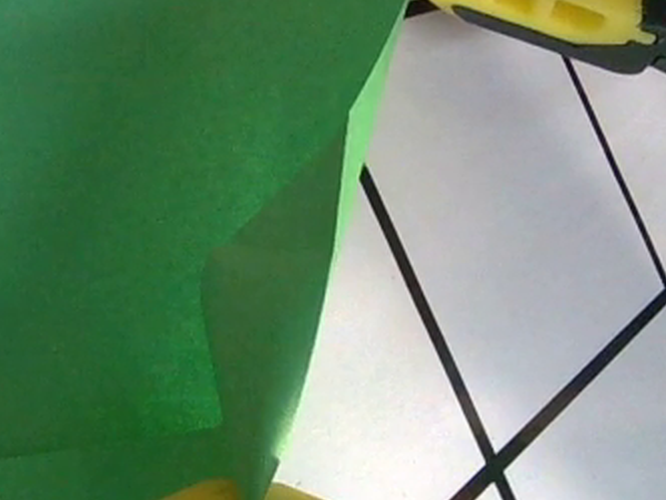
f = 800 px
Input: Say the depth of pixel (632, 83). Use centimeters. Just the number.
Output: 26.4
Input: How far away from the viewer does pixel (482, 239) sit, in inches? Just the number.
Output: 7.6
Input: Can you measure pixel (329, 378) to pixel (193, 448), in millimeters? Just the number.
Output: 40
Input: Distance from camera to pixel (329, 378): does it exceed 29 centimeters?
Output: Nope
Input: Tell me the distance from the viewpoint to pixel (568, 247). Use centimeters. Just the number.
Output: 21.7
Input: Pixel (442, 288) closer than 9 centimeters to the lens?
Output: Nope
